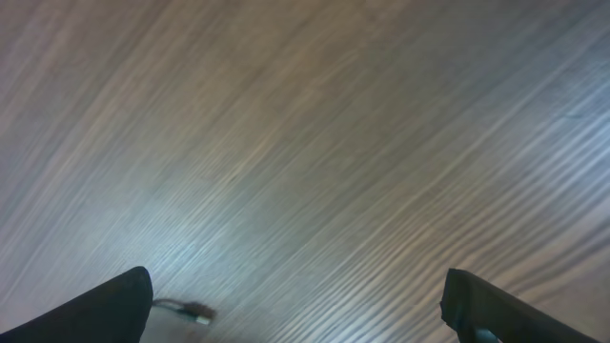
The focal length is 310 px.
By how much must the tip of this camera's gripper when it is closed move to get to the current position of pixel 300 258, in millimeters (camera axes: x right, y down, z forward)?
(-1, 47, 192)

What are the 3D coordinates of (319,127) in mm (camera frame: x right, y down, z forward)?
(15, -38, 268)

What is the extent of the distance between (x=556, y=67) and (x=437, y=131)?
10.0 cm

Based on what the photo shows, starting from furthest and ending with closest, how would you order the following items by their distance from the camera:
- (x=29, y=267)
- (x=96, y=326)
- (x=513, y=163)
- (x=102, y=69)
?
1. (x=29, y=267)
2. (x=102, y=69)
3. (x=513, y=163)
4. (x=96, y=326)

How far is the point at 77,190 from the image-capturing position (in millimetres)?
304

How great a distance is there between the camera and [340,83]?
0.859ft

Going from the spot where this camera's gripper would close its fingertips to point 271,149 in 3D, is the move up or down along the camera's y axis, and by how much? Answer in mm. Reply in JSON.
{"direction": "up", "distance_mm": 54}

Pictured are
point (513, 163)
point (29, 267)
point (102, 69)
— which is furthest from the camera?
point (29, 267)

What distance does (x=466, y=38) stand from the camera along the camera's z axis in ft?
0.81

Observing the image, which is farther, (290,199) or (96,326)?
(290,199)

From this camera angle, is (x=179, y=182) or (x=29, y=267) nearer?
(x=179, y=182)

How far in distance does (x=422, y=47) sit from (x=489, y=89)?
64 mm

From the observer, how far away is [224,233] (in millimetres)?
292

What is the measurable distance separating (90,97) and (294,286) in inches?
10.35

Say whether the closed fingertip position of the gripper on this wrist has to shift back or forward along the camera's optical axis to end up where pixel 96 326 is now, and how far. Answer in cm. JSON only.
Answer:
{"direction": "back", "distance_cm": 2.5}

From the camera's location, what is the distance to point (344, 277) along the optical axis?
0.932ft

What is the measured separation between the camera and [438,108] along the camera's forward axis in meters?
0.26

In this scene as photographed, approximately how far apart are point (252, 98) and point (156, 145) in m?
0.10

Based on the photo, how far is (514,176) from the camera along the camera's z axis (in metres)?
0.26

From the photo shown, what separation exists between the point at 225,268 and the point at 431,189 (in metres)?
0.20

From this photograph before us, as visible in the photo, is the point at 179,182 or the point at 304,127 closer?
the point at 304,127

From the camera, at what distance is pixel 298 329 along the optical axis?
0.971ft

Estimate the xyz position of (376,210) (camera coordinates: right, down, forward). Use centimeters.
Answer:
(6.5, 3.5, 27.2)

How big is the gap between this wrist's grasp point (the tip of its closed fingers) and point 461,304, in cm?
4.7

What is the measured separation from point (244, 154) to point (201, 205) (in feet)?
0.21

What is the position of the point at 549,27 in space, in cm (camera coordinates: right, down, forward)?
(19.2, -11.1, 23.7)

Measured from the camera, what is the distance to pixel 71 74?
0.29m
